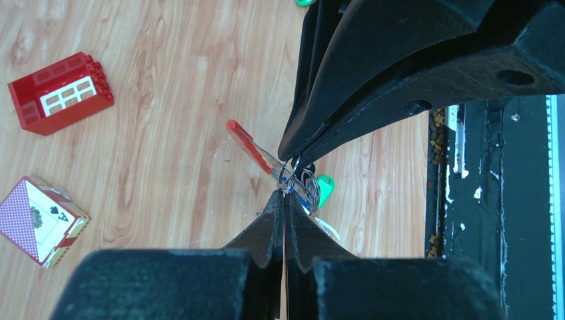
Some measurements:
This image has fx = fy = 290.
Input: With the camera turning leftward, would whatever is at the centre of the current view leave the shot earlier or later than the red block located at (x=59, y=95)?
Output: earlier
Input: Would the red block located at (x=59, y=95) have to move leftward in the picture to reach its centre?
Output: no
